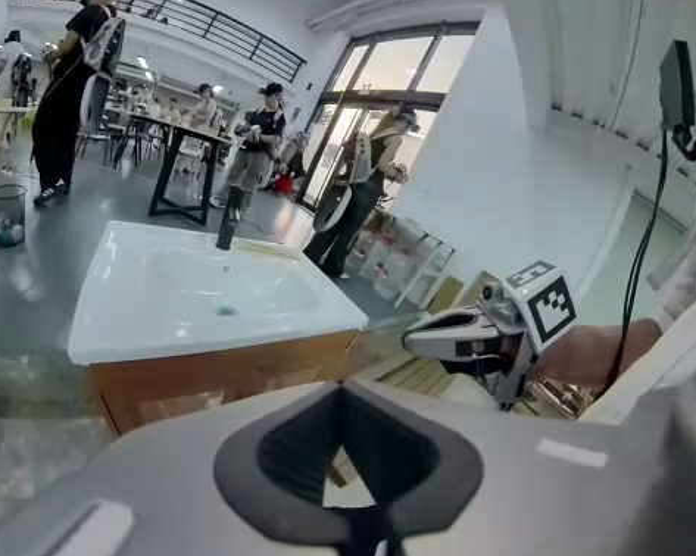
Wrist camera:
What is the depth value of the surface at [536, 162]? Around 172 cm
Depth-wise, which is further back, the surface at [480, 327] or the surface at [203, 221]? The surface at [203, 221]
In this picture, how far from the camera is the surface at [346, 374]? Around 116 cm
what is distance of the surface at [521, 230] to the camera Around 185 cm
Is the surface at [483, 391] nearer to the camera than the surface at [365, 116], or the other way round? The surface at [483, 391]
